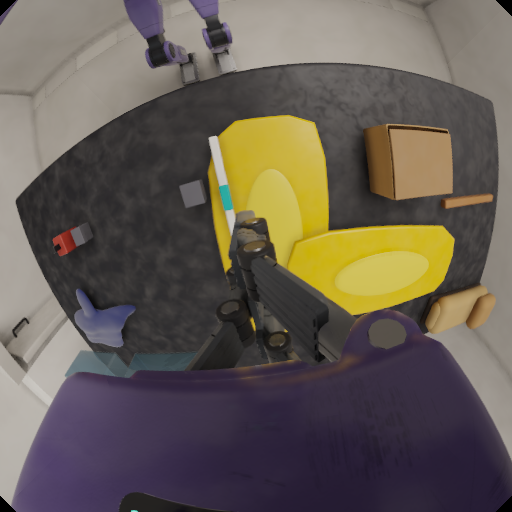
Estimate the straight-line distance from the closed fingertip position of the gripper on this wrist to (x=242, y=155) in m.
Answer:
0.29

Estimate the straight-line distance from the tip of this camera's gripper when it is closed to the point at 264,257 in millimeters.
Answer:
73

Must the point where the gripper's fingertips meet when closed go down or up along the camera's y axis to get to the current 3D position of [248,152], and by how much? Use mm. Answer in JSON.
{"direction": "up", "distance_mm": 200}

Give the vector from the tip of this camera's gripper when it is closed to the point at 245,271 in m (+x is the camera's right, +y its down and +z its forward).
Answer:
(-0.003, -0.002, -0.067)

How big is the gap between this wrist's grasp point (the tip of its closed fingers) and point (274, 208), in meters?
0.28

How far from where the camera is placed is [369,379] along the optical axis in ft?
0.08

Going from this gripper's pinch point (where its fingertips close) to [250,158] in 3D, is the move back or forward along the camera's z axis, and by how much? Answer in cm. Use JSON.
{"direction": "forward", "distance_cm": 21.8}

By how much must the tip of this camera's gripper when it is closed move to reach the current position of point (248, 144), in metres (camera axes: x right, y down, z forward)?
(-0.012, -0.214, 0.206)

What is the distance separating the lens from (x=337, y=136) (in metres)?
0.35

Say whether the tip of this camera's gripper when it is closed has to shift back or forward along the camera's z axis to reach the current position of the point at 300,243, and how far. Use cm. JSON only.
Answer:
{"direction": "forward", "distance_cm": 27.3}

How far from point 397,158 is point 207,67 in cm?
112.7

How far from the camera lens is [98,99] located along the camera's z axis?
31.94 inches

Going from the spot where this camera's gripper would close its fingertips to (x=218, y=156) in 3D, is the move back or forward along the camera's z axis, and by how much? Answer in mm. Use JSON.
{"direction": "forward", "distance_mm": 204}

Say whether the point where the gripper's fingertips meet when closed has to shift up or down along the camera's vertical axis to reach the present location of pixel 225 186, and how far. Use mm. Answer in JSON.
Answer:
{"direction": "up", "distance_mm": 136}

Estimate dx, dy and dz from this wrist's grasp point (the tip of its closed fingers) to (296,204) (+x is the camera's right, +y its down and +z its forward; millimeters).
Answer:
(81, -109, 253)

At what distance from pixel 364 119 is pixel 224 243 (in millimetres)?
402

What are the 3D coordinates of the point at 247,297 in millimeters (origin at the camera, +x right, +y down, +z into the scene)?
(-4, 22, 109)

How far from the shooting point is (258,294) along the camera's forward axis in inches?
3.24

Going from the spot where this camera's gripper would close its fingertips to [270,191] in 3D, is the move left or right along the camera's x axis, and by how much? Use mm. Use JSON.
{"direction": "right", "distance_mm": 29}

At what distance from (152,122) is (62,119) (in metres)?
1.45
